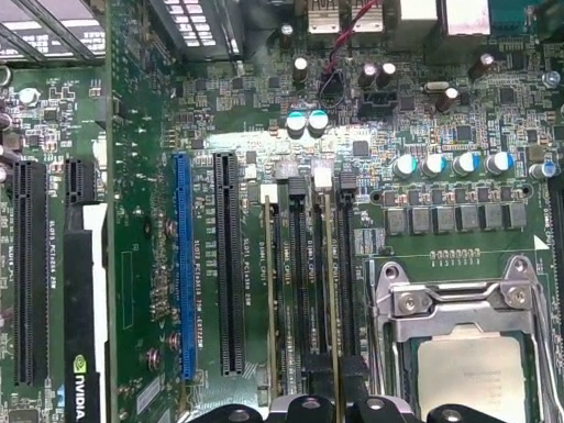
Q: distance between the spot at x=501, y=11 and the spot at x=288, y=203, in inches? Roughly is fine. Leave out the unit.
Answer: 5
camera to the spot at x=485, y=152 distance pls
In inches, please. Roughly is fine. Leave out the unit.
Answer: 7
Compute the depth of the spot at x=214, y=365 in camera coordinates. In inches, please. Roughly is fine. Leave out the unit.
Answer: 7
The spot at x=42, y=277 is how far from the camera, in inches? Roughly is fine. Leave out the unit.
Answer: 7
Is the spot at x=538, y=271 nearer than 16 inches to the camera or not? (Y/N)
Answer: Y.
